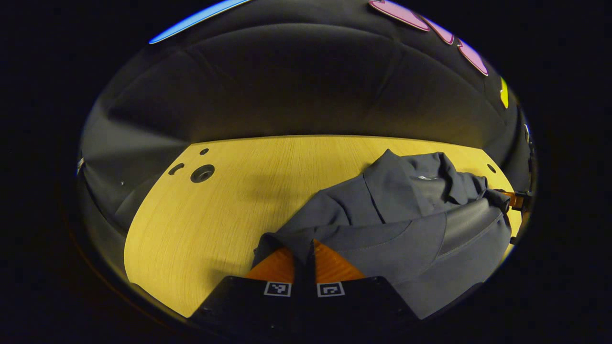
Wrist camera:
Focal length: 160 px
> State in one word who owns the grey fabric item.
Unknown
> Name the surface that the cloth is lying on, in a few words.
A light wooden table
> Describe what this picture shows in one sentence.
A fisheye view shows a gripper with orange fingertips and square black-and-white markers at a crumpled dark grey garment on a light wooden table.
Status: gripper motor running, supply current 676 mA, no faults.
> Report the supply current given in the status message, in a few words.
676 mA
> Going by depth from the camera, is the wooden table seen at (229, 210) the nearer one relative to the grey garment seen at (406, 224)?
Nope.
